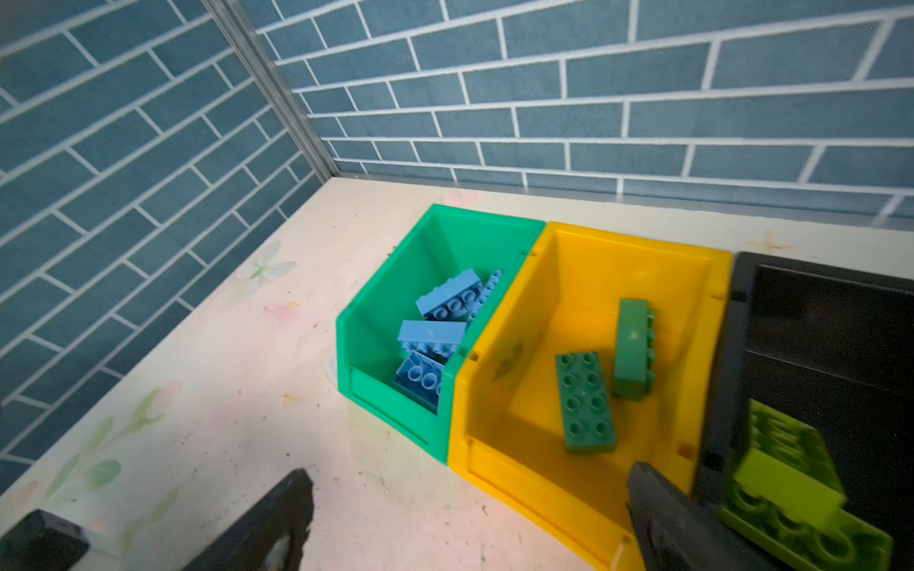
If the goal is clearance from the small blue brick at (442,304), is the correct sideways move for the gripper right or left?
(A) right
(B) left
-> (A) right
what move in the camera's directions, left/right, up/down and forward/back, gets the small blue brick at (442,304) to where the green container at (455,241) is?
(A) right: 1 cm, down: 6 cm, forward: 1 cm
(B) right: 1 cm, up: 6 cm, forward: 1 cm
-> (B) right: 1 cm, up: 6 cm, forward: 1 cm
